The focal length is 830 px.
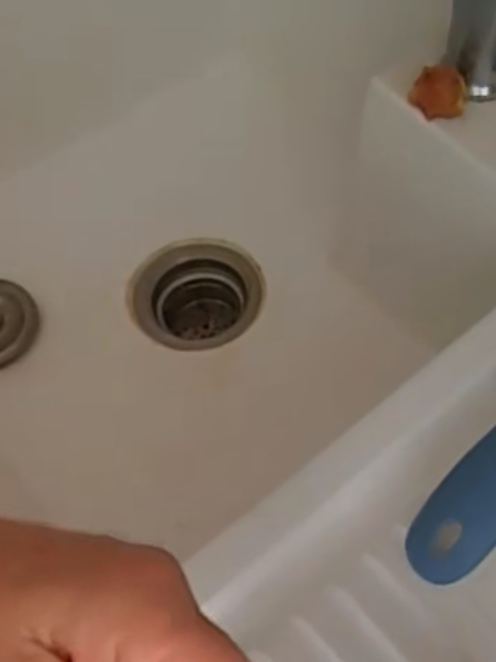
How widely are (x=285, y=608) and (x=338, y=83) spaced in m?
0.490

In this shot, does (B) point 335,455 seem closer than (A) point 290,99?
Yes

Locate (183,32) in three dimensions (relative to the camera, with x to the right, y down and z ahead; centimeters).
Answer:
(-5.3, -25.5, 71.7)

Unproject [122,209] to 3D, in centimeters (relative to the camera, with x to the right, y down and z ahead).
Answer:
(-11.8, -11.7, 81.6)

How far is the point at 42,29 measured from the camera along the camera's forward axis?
2.296 ft

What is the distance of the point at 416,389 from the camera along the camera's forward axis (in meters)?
0.422

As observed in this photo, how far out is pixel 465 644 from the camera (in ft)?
1.225

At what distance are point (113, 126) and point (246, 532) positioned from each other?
48.7 cm

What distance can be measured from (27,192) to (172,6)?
219mm

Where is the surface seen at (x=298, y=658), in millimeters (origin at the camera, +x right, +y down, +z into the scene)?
(23, 147, 374)

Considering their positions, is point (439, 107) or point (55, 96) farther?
point (55, 96)

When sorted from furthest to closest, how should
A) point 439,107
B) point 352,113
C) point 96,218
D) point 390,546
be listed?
point 96,218
point 352,113
point 439,107
point 390,546

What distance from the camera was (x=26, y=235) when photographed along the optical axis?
0.815 meters

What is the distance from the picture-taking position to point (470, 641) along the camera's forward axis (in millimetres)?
374

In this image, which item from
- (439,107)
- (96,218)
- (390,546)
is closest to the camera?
(390,546)

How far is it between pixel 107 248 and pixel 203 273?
4.77 inches

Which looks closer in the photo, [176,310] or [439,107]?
[439,107]

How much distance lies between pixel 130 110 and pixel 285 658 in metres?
0.539

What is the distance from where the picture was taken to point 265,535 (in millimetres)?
396

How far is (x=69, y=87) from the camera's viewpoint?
0.742 metres

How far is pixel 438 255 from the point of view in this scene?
1.945 feet

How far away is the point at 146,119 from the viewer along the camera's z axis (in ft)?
2.542
